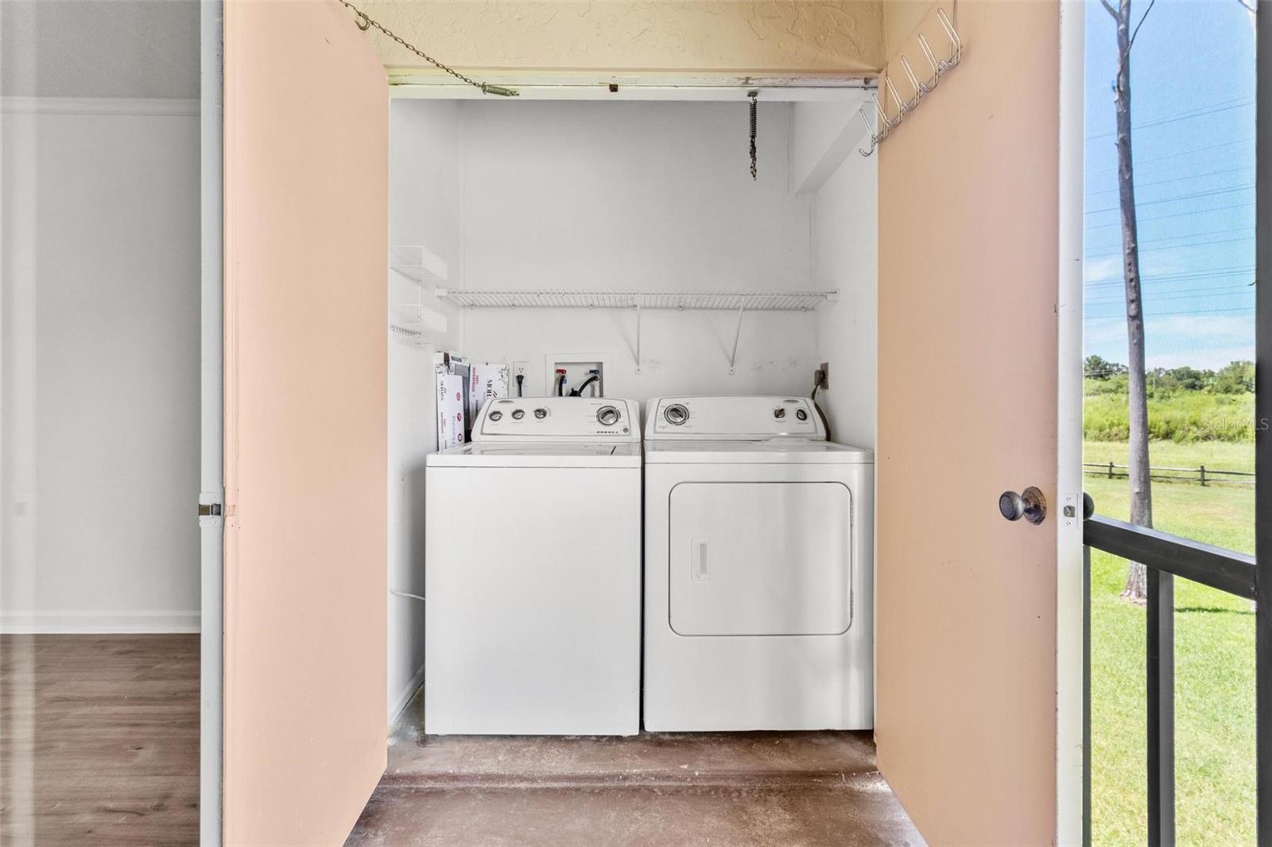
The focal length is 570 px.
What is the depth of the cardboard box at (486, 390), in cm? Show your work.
Edges: (474, 364), (474, 420)
Actual size ≈ 24.9 cm
Apparent size = 420 - 364 = 56 px
Distance = focal length · actual size / apparent size = 570 · 24.9 / 56 = 253.4 cm
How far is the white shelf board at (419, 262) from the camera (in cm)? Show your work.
Edges: (390, 256), (447, 270)
Actual size ≈ 19.1 cm
Apparent size = √((447 - 390)² + (270 - 256)²) = 59 px
Distance = focal length · actual size / apparent size = 570 · 19.1 / 59 = 184.5 cm
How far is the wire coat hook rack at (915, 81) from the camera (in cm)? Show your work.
Edges: (958, 27), (857, 148)
Actual size ≈ 37.6 cm
Apparent size = √((958 - 857)² + (148 - 27)²) = 158 px
Distance = focal length · actual size / apparent size = 570 · 37.6 / 158 = 135.6 cm
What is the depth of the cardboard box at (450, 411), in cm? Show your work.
Edges: (445, 370), (446, 450)
Actual size ≈ 31.6 cm
Apparent size = √((446 - 445)² + (450 - 370)²) = 80 px
Distance = focal length · actual size / apparent size = 570 · 31.6 / 80 = 225.2 cm
